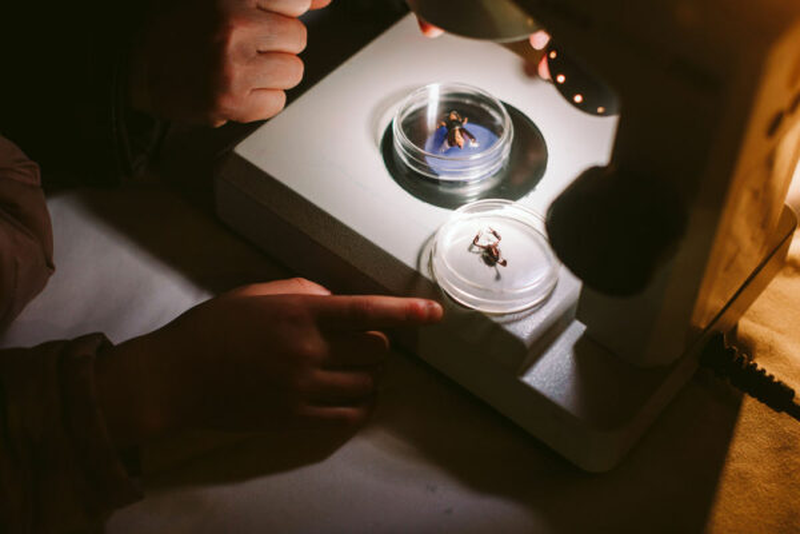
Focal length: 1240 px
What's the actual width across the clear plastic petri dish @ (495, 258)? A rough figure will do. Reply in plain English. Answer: About 60 millimetres across.
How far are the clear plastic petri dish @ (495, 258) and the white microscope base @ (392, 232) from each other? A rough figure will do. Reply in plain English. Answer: Roughly 49 millimetres in a straight line.
